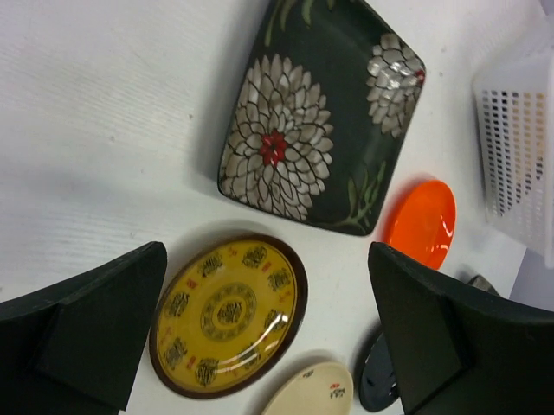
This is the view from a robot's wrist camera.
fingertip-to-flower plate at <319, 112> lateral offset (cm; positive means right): 4.1
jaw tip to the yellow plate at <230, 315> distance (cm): 16.4
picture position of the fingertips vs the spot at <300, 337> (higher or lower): higher
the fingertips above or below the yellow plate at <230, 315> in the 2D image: above
